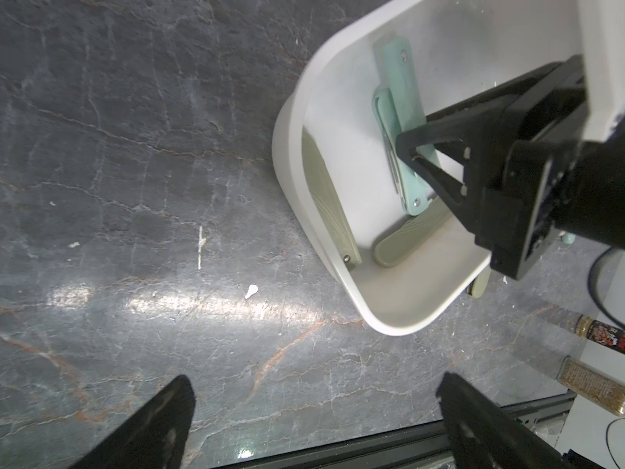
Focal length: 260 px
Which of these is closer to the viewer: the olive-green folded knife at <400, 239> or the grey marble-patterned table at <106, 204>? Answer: the grey marble-patterned table
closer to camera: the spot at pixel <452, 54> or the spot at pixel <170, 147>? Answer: the spot at pixel <170, 147>
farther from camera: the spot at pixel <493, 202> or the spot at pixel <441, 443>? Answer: the spot at pixel <441, 443>
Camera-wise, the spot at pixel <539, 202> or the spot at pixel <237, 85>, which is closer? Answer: the spot at pixel <539, 202>
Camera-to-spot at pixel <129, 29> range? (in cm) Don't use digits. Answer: thirteen centimetres
